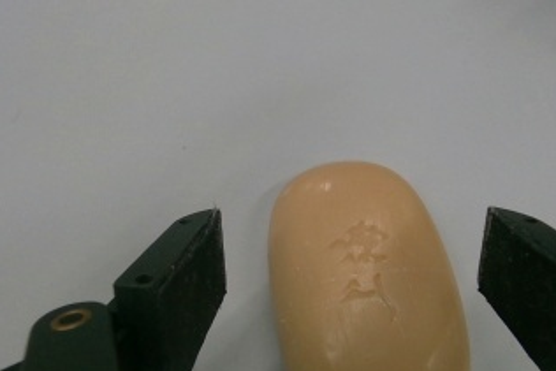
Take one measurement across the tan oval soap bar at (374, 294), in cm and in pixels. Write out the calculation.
Actual span ~ 5.4 cm
Edge pixels: (277, 310), (452, 283)
Span in the image = sqrt((452 - 277)**2 + (310 - 283)**2) = 177 px
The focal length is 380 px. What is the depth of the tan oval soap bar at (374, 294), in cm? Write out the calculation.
Depth = focal length * actual span / span in the image = 380 * 5.4 / 177 = 11.6 cm
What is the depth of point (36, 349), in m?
0.06
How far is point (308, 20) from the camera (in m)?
0.21
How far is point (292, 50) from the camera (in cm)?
19.8
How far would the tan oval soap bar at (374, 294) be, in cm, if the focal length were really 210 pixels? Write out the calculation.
Depth = focal length * actual span / span in the image = 210 * 5.4 / 177 = 6.4 cm
